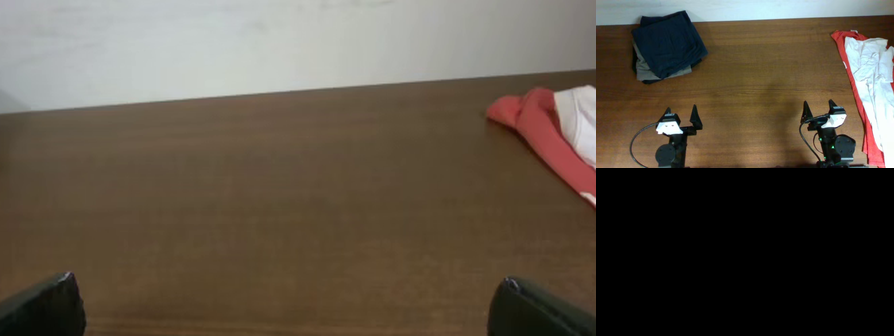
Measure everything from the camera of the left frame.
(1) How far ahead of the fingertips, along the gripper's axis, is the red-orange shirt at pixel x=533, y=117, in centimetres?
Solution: around 34.4 centimetres
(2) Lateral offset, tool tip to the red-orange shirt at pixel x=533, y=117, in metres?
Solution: 0.251 metres to the right
